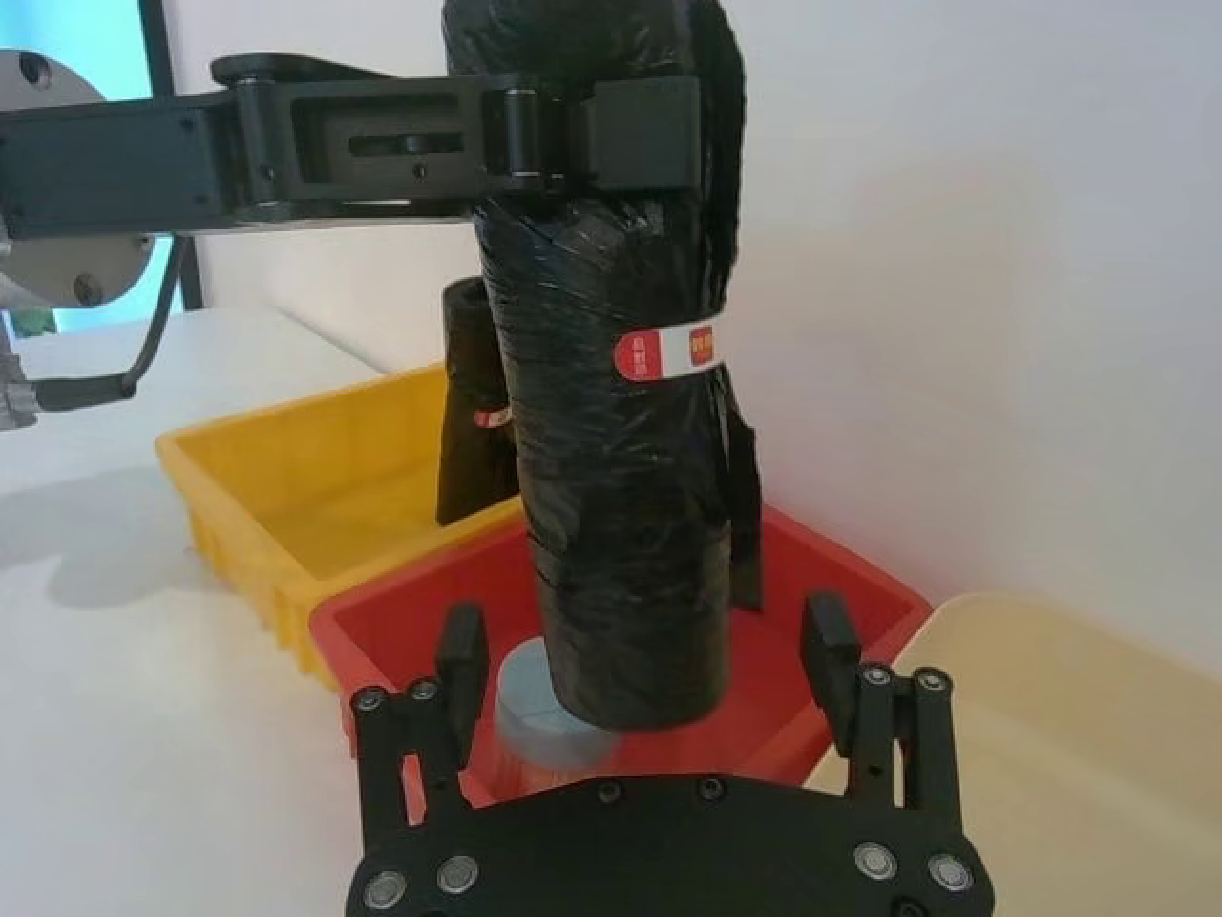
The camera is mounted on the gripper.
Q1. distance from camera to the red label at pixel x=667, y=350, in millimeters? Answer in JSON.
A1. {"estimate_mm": 147}

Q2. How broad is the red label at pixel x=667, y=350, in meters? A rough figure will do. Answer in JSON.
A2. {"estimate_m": 0.01}

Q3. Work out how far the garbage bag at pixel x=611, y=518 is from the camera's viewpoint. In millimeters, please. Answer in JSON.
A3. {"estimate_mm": 160}

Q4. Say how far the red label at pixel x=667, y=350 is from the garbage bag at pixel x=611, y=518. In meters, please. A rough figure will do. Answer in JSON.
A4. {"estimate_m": 0.04}

